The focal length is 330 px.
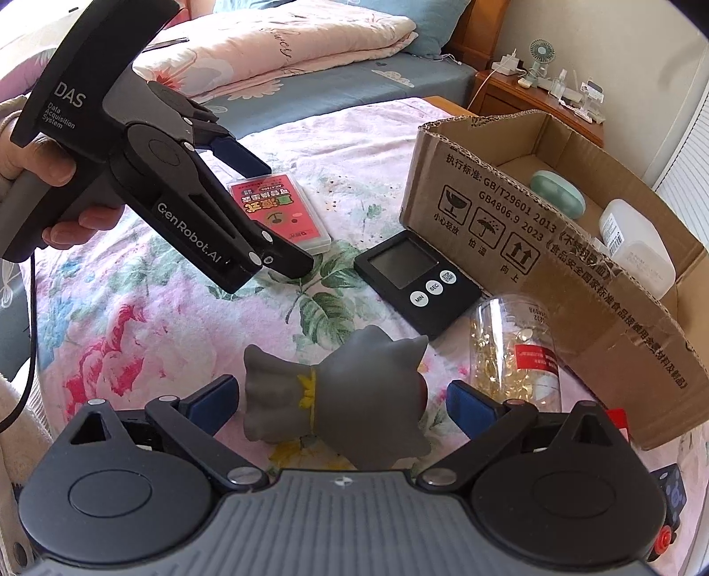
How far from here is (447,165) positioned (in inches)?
6.64

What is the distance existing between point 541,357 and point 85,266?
29.0 centimetres

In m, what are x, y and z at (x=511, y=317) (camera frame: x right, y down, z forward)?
(0.079, 0.006, 0.141)

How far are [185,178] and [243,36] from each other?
0.697 m

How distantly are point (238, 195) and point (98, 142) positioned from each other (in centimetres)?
13.7

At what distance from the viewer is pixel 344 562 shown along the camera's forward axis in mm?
35

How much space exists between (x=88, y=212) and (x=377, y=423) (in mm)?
179

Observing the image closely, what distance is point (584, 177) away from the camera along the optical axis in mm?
281

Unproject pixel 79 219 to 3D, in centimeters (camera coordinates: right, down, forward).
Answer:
(-14.5, -4.6, 13.4)

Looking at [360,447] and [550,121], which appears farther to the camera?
[550,121]

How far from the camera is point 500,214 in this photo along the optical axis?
0.160 metres

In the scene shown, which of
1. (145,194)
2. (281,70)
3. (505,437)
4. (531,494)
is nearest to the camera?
(531,494)

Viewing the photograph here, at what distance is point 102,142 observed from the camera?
93 millimetres

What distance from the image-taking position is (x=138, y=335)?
16.4 centimetres

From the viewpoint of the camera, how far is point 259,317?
180 millimetres

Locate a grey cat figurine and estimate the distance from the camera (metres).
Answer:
(349, 398), 0.116 metres

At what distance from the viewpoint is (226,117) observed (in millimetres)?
493

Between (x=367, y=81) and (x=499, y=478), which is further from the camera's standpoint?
(x=367, y=81)
